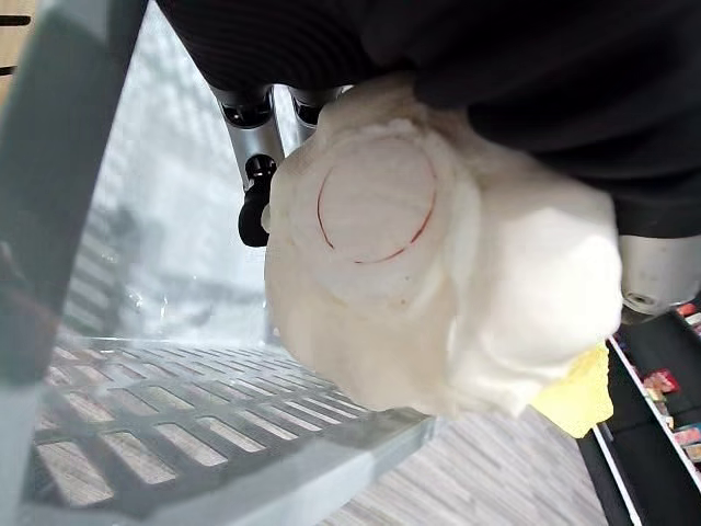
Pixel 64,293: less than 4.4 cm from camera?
no
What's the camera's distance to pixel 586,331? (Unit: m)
Its depth is about 0.067 m.
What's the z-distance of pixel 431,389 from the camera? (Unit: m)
Maybe 0.077 m.
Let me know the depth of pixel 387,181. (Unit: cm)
It's about 7.5 cm away.
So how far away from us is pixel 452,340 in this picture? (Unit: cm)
Close to 7.2 cm.
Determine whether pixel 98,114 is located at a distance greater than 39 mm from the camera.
yes
